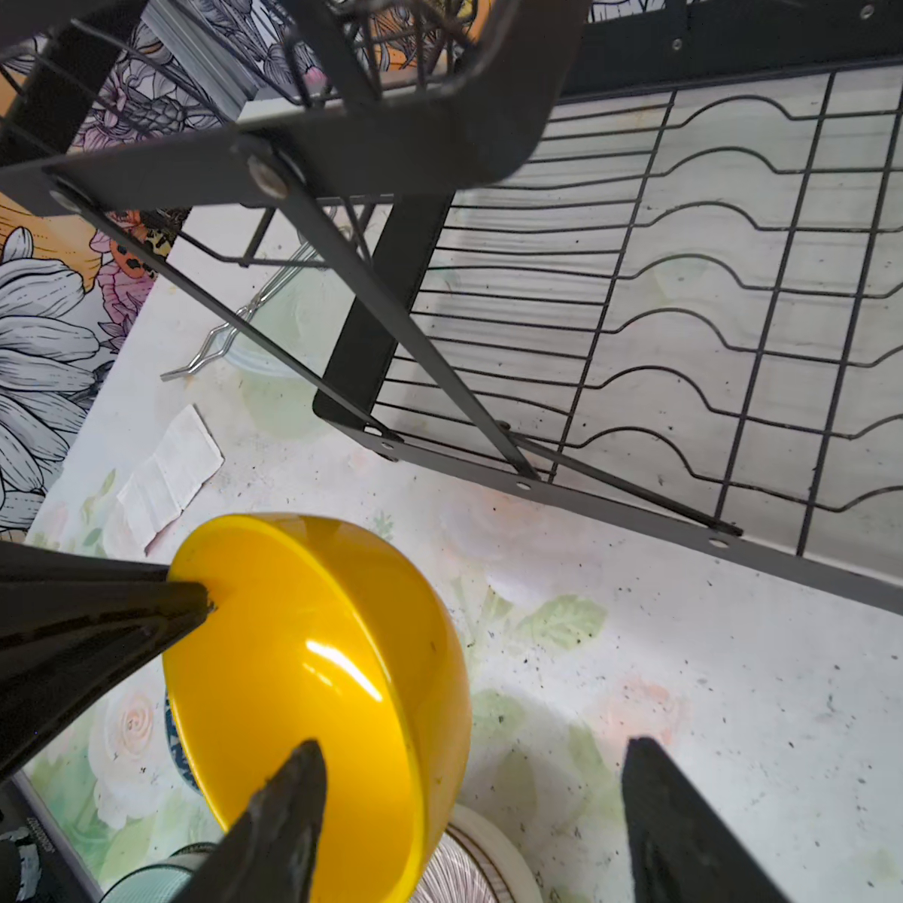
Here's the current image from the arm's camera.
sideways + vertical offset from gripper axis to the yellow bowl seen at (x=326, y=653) Left by 2.0 in, then down by 1.8 in.
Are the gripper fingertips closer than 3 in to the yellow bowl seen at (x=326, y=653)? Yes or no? No.
